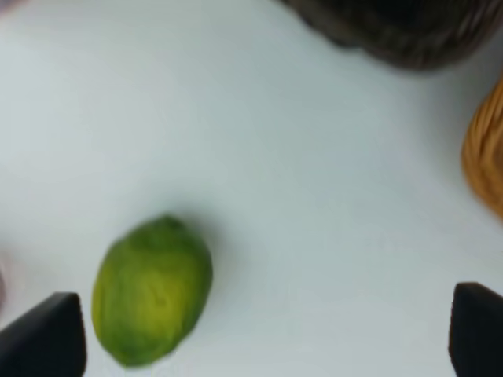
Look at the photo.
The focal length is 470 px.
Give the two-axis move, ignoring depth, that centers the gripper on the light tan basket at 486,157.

111 millimetres to the right, 0 millimetres up

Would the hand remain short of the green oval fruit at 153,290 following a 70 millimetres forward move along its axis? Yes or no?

yes

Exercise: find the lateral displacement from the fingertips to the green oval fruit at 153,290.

51 millimetres to the left

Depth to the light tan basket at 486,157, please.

234 millimetres

